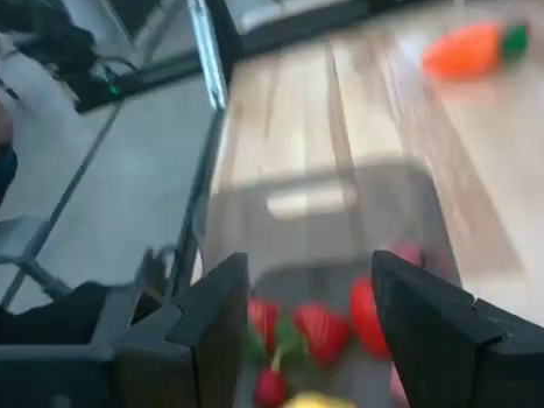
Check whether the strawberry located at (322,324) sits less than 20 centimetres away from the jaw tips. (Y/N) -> Y
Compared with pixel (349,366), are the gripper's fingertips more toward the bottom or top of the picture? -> top
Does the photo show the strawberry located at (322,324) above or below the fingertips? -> below
